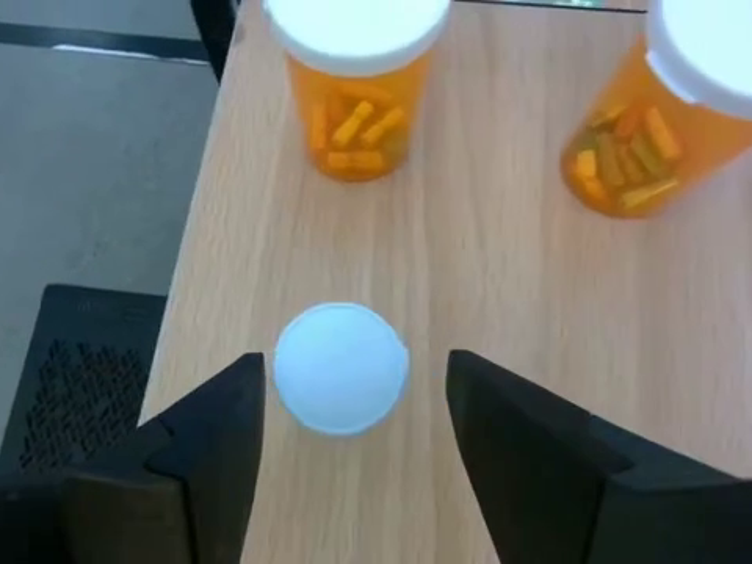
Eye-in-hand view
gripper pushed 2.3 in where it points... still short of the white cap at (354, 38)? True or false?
false

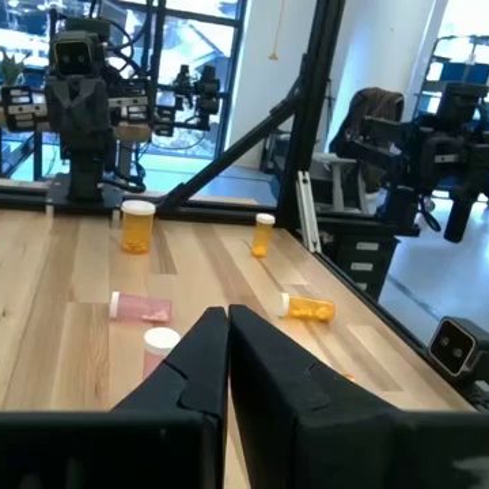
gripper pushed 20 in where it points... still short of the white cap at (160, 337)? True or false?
false

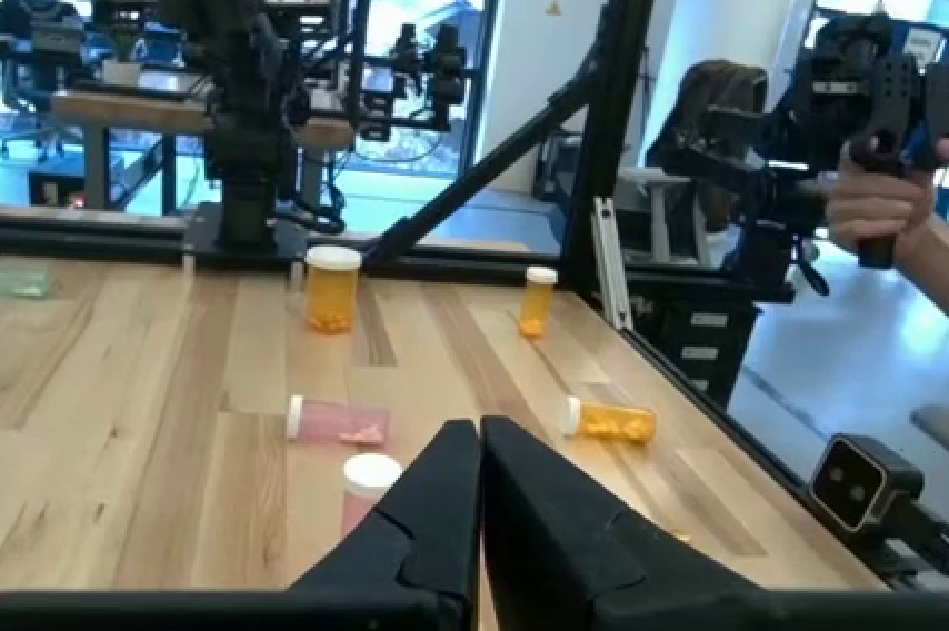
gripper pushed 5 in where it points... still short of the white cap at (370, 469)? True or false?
true

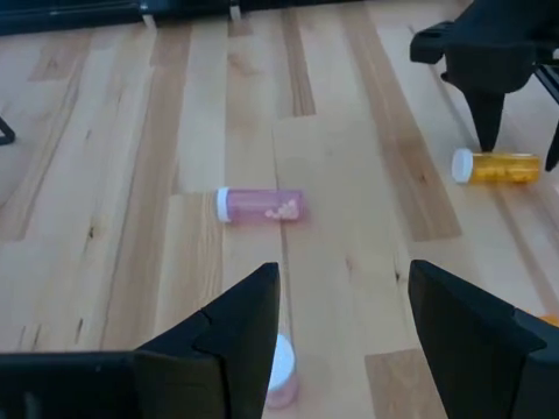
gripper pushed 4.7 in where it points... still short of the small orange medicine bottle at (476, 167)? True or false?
true

